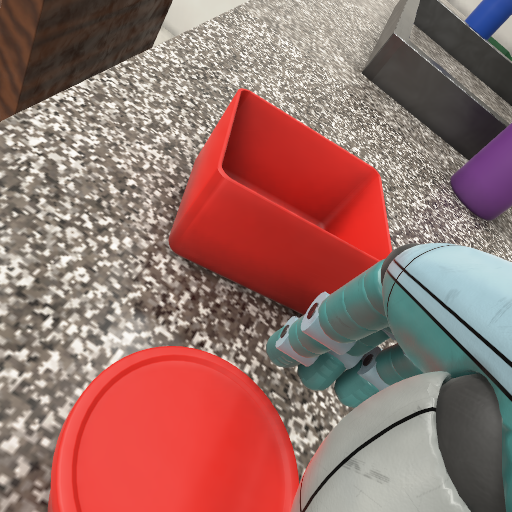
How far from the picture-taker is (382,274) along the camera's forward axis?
14.8 cm

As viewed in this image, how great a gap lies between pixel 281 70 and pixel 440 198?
28.0cm

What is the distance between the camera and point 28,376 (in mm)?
236

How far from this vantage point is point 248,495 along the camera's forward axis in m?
0.20

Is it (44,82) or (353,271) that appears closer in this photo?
(353,271)

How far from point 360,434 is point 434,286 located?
0.04m

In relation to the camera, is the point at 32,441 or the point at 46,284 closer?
the point at 32,441

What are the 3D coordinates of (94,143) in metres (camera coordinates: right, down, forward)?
(-0.122, -0.085, 0.361)

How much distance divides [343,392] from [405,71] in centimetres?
70.1

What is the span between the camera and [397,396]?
0.09 metres

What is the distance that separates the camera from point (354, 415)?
94 millimetres

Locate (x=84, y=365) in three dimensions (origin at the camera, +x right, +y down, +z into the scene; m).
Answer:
(-0.092, 0.058, 0.255)

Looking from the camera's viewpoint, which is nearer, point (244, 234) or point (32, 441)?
point (32, 441)

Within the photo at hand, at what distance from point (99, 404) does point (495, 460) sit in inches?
6.01

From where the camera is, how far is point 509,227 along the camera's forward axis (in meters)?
0.74

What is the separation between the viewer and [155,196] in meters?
0.36

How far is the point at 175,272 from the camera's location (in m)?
0.33

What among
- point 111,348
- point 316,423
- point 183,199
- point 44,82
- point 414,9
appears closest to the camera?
point 111,348

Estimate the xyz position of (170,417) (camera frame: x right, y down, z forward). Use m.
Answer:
(-0.036, 0.068, 0.200)

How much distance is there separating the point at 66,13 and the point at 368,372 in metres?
0.74

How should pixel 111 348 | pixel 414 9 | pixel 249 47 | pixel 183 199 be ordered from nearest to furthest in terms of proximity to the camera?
pixel 111 348, pixel 183 199, pixel 249 47, pixel 414 9

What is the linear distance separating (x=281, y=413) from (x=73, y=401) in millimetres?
128

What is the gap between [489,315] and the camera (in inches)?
3.51
